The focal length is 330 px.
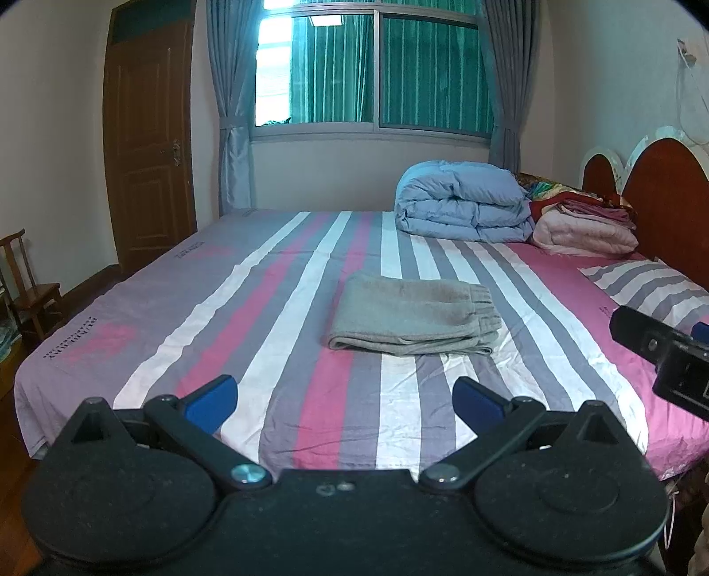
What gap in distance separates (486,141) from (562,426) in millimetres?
2278

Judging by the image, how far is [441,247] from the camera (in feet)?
3.554

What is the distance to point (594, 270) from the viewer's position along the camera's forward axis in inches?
35.25

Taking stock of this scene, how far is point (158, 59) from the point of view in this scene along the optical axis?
158.9cm

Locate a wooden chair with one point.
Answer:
[34, 297]

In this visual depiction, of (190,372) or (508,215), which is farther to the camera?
(508,215)

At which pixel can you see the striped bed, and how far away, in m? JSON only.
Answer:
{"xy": [266, 301], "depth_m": 0.714}

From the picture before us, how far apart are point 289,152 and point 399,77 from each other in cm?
90.2

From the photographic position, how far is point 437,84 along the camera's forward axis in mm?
1783

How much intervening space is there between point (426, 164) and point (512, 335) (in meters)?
1.030

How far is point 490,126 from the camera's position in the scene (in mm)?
1838

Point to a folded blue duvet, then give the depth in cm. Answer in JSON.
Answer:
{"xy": [461, 202], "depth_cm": 117.0}

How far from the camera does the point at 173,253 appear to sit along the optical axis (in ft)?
3.447

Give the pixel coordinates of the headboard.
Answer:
(665, 191)

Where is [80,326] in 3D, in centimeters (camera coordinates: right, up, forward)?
(-64.8, -6.2, 58.9)

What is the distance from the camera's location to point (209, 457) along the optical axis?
0.206ft

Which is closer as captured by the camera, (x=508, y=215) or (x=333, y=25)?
(x=508, y=215)

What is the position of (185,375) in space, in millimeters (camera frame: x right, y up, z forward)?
(-264, -120, 467)

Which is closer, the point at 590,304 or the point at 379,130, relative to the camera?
the point at 590,304

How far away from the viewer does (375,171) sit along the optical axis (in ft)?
6.535

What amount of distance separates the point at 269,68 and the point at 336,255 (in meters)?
1.731
